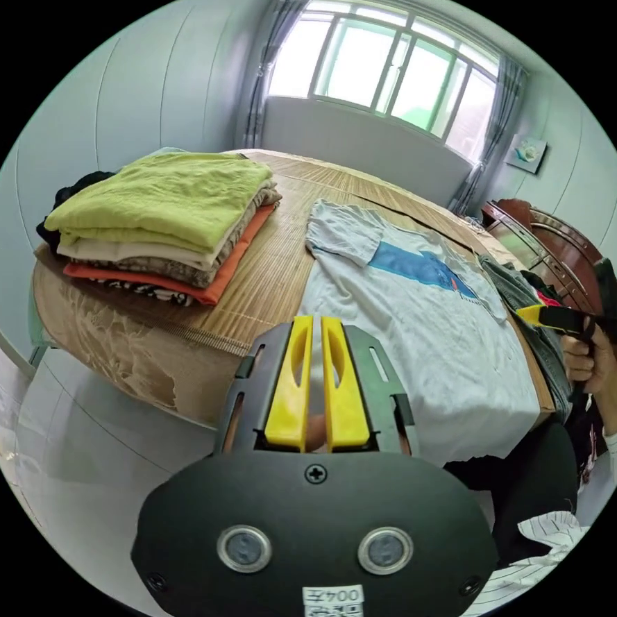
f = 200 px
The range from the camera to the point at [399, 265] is 567 millimeters.
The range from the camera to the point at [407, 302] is 439 millimeters.
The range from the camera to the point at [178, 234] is 242 millimeters.
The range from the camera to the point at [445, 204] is 2763 millimeters.
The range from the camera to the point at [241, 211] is 347 millimeters.
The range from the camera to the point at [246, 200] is 357 millimeters.
